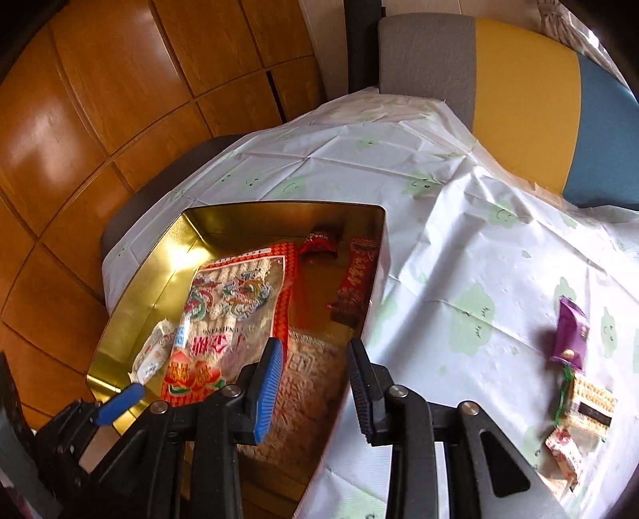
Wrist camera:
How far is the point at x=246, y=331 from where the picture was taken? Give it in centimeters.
20.1 centimeters
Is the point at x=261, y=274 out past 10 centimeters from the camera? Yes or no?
yes
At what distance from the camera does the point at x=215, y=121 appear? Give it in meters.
0.780 meters
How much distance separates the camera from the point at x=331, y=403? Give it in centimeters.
14.5 centimeters
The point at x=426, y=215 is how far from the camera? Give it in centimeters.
24.6 centimeters
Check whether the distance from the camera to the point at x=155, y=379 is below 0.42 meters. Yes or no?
yes
